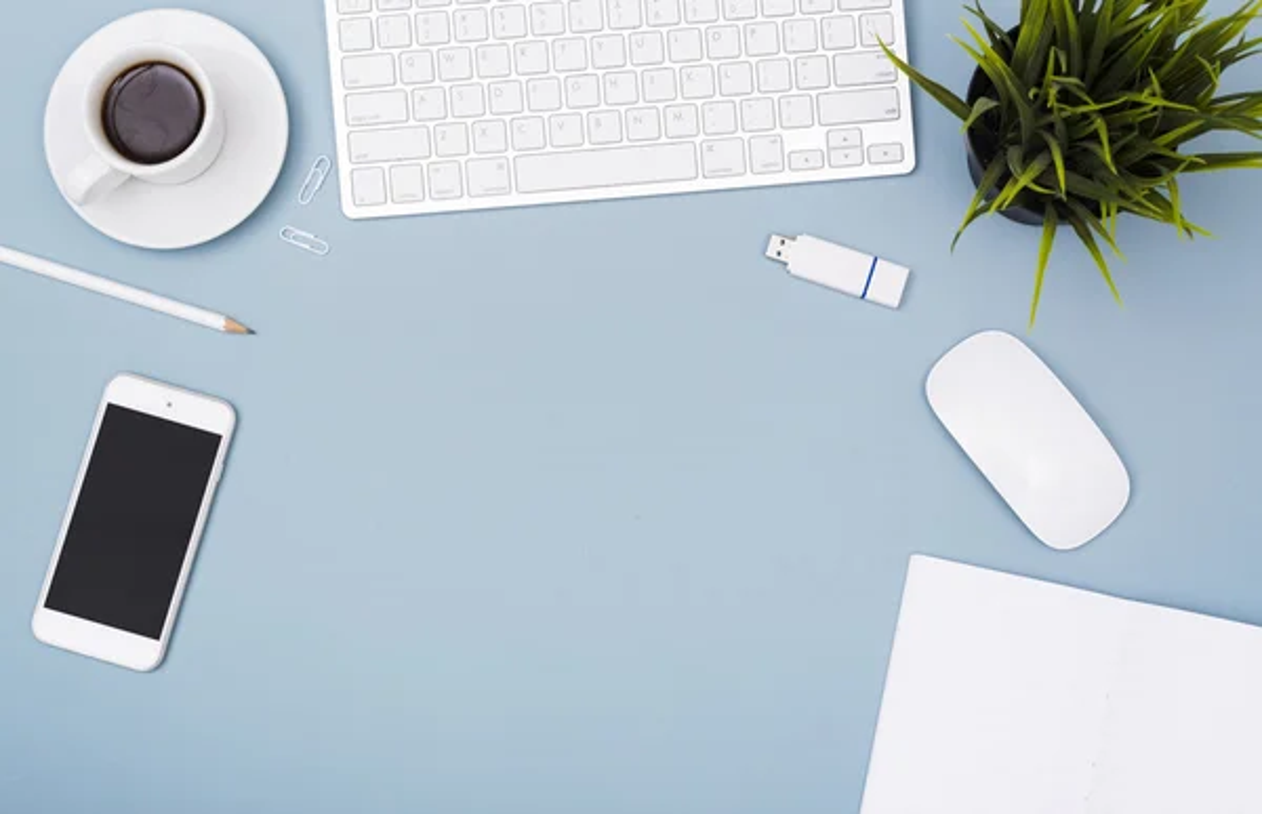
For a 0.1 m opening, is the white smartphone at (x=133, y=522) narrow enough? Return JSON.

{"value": true}

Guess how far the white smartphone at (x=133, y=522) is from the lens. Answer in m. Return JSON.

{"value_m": 0.832}

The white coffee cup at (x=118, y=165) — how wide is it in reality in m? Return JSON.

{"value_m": 0.064}

